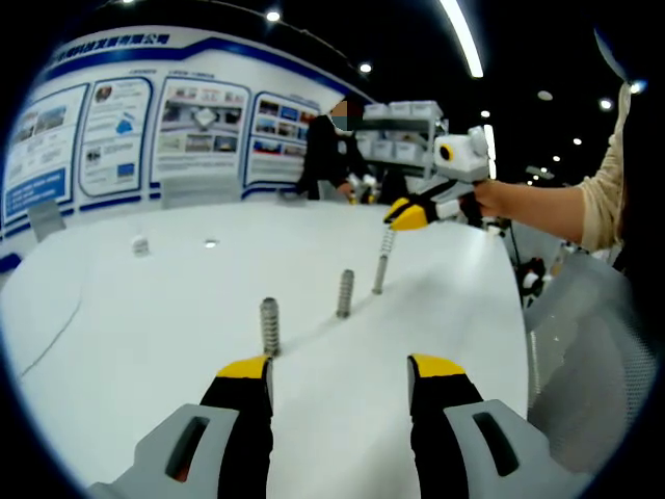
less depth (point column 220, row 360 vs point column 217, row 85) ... Point column 220, row 360.
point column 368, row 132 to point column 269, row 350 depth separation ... 290 cm.
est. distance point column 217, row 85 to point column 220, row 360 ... 237 cm.
